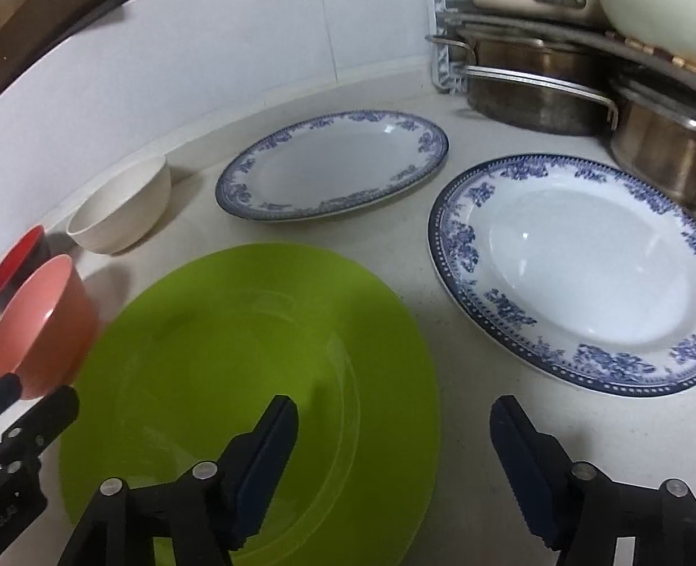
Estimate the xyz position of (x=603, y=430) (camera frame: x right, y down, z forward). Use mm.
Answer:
(109, 63, 112)

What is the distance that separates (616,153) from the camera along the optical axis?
0.815ft

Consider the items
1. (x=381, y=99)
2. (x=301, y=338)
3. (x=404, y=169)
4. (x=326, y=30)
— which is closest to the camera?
(x=301, y=338)

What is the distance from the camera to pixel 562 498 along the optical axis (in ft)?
0.18

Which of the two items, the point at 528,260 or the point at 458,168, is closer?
the point at 528,260

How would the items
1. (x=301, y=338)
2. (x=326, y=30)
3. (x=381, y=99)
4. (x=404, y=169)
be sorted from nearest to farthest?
(x=301, y=338)
(x=404, y=169)
(x=326, y=30)
(x=381, y=99)

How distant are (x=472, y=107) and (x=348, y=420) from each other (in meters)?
0.40

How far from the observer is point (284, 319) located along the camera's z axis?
186 millimetres

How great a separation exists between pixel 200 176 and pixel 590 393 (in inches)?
16.49

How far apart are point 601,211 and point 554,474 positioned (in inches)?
8.85

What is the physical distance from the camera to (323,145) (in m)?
0.35

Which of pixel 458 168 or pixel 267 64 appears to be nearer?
pixel 458 168

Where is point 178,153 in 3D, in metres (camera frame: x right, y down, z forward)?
(-0.205, -0.153, 0.362)

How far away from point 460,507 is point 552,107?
0.36 metres

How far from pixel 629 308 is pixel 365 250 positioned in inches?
6.51

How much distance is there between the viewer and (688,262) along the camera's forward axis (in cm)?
15.3

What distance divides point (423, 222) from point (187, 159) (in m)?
0.30

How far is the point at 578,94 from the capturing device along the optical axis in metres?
0.23

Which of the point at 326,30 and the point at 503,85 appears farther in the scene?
the point at 326,30

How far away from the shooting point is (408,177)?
0.836 feet

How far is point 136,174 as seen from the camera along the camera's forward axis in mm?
332

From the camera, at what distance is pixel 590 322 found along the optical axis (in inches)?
5.91

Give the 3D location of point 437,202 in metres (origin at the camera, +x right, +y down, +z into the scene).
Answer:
(0.057, -0.053, 0.220)
